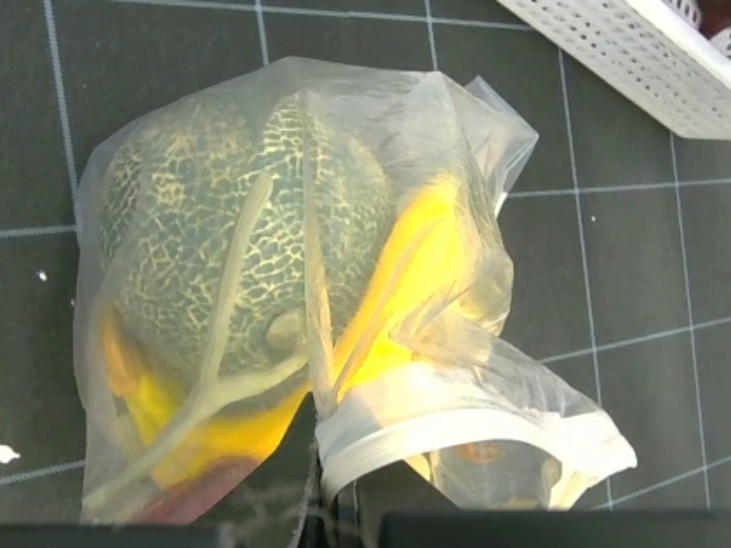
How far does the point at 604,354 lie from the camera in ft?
1.542

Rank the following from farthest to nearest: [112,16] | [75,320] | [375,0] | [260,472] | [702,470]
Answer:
[702,470] > [375,0] > [112,16] > [75,320] > [260,472]

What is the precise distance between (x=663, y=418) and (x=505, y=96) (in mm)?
258

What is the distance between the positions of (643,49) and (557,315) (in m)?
0.168

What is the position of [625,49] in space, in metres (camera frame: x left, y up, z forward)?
(-0.157, 0.134, 0.425)

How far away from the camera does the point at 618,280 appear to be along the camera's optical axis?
1.580 feet

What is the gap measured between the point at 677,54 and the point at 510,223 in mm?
131

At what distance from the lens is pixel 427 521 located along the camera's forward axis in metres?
0.034

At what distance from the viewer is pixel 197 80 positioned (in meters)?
0.349

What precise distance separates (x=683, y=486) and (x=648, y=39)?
1.043 feet

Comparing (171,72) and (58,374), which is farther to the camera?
(171,72)

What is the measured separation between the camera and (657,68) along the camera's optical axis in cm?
42.8

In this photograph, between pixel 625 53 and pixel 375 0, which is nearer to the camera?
pixel 375 0

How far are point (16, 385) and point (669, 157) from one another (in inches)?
18.10

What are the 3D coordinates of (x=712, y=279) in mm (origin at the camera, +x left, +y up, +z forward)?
(-268, -5, 532)

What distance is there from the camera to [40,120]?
311mm

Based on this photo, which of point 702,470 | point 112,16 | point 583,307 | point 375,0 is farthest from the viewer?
point 702,470

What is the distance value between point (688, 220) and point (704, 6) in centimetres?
15.2

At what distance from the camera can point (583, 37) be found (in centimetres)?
43.5

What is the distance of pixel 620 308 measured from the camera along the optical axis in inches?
18.92

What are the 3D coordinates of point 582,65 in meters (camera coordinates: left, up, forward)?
(-0.148, 0.142, 0.481)

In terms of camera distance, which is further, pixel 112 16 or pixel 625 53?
pixel 625 53

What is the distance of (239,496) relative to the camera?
0.290 feet
